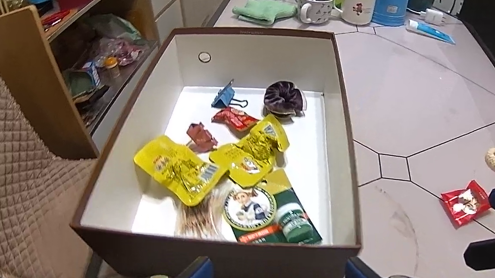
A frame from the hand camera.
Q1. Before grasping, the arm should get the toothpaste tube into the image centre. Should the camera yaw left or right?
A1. right

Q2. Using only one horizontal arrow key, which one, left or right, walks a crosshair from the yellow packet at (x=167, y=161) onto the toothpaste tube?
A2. right

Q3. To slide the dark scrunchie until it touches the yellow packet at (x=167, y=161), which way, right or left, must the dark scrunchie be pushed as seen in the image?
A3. left

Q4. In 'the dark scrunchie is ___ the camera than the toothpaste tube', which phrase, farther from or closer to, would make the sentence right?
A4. closer to

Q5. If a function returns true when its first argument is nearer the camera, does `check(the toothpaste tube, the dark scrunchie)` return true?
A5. no

